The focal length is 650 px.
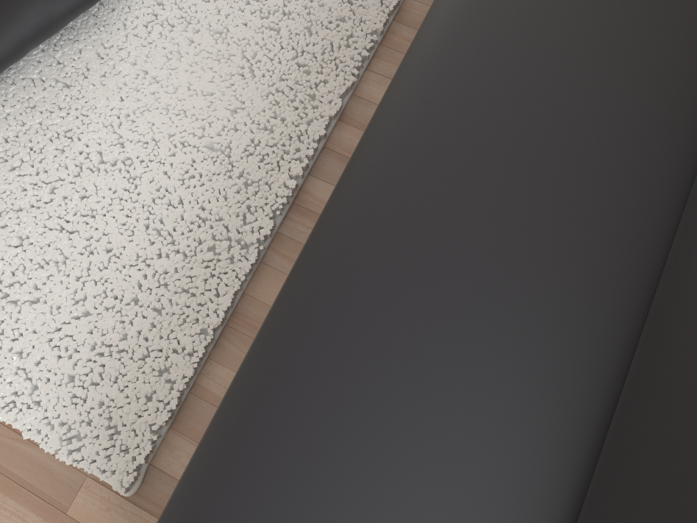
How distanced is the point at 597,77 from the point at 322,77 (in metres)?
0.77

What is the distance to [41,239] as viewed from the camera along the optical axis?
1.64m

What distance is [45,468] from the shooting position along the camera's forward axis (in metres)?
1.56

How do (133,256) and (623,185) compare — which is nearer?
(623,185)

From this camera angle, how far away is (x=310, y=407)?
1073 millimetres

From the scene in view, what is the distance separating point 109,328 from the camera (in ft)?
5.19

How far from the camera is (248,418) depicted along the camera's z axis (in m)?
1.08

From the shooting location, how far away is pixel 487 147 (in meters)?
1.15

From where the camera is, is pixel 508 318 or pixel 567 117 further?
pixel 567 117

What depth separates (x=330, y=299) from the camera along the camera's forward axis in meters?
1.11

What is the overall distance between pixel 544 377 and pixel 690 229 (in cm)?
34

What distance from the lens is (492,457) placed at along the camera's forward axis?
3.40 feet

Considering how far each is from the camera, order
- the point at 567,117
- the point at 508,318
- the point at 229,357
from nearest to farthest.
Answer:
the point at 508,318, the point at 567,117, the point at 229,357

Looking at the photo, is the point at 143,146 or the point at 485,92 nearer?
the point at 485,92

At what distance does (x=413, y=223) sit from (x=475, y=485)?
0.42 m

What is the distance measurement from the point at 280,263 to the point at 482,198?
65 cm

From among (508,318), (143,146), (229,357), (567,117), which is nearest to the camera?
(508,318)

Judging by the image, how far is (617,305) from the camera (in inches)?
42.2

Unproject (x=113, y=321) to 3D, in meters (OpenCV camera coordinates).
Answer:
(-0.56, 0.14, 1.58)

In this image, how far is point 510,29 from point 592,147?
0.28m

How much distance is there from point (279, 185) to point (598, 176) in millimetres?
799

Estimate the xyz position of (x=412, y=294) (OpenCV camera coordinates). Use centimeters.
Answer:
(11, 5, 110)

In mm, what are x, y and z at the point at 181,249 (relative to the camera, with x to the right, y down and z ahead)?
(-412, -31, 1612)
